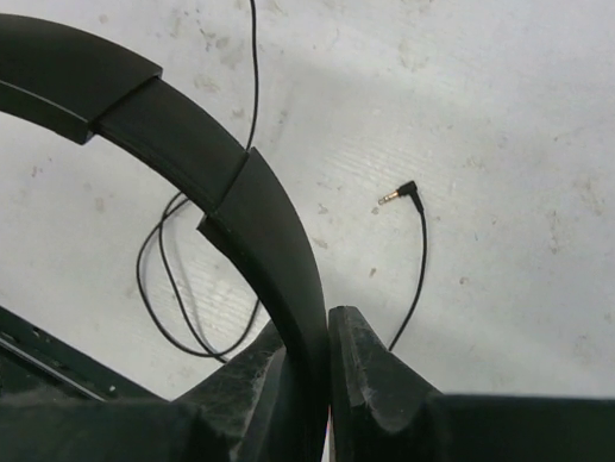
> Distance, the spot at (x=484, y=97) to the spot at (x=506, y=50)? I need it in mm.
35 millimetres
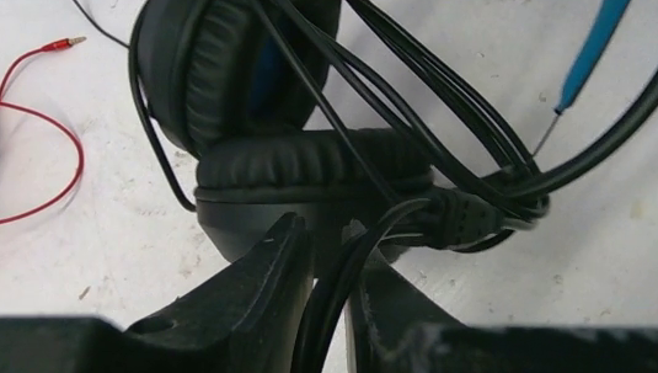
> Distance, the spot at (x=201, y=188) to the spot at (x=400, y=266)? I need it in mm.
158 millimetres
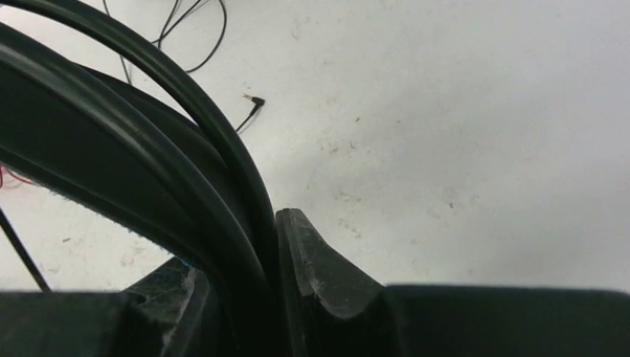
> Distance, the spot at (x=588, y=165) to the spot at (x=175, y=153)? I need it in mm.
475 millimetres
